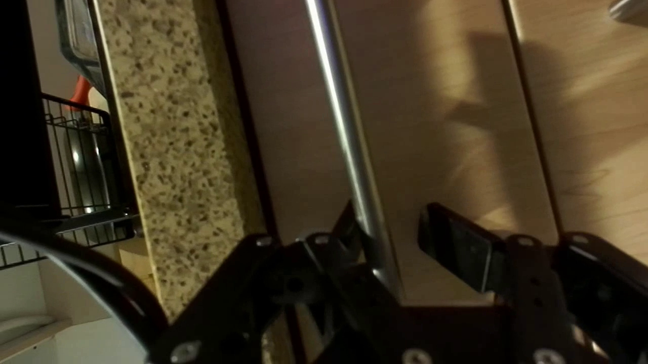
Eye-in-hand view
The distance from the camera to the spot at pixel (30, 296) is 87 centimeters.
Looking at the spot at pixel (80, 333) and the spot at pixel (315, 153), what sits nearer the lens is the spot at pixel (315, 153).
Going straight from the spot at pixel (507, 245) to the spot at pixel (30, 296) covers 109 centimeters.
Comparing how far the spot at pixel (507, 245) and the spot at pixel (452, 206) are from the camera, the nearer is the spot at pixel (507, 245).
